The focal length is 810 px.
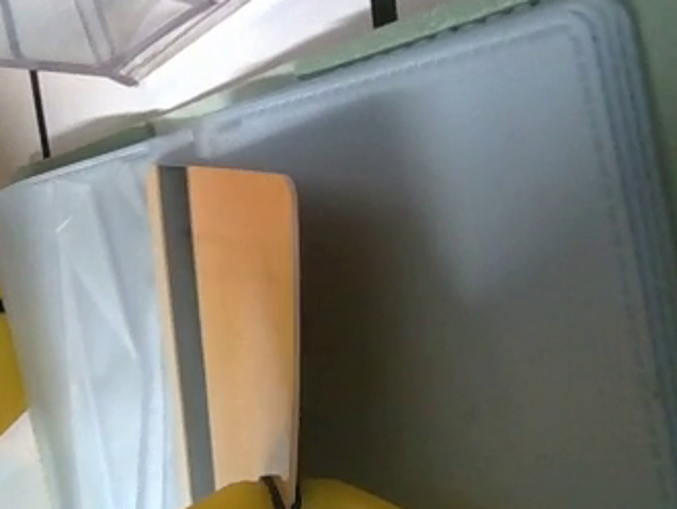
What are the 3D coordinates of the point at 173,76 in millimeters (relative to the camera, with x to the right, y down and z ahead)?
(-27, -29, 128)

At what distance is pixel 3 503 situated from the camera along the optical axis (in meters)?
0.239

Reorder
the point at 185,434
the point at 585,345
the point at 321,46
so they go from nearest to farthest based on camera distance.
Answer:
1. the point at 585,345
2. the point at 321,46
3. the point at 185,434

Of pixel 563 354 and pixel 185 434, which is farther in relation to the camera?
pixel 185 434

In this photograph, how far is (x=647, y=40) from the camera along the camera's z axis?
7.4 centimetres

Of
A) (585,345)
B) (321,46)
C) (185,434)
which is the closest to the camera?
(585,345)

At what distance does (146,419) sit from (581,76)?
9.2 cm

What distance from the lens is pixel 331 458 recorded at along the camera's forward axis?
109 mm

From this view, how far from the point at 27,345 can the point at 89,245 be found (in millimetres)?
29

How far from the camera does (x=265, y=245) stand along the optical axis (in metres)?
0.098

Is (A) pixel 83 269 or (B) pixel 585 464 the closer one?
(B) pixel 585 464

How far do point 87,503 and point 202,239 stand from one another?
6.7 centimetres

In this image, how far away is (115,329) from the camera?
0.137 m

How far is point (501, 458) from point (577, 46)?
44mm

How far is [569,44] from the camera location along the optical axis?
0.253 feet

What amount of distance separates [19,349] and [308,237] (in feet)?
0.263

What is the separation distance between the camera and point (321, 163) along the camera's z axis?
0.100m

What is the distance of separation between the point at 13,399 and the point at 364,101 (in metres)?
0.107

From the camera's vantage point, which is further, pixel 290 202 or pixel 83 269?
pixel 83 269

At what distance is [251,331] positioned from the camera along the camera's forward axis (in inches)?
4.07

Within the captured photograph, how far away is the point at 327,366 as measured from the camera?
10.6cm

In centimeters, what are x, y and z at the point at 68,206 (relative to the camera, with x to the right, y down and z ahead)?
(-4.7, -0.8, 13.8)

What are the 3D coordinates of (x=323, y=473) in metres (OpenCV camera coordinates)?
(-0.002, 0.030, 0.111)
